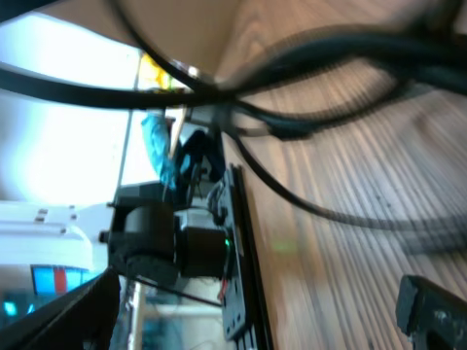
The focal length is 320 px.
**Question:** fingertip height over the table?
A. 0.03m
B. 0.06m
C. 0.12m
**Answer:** C

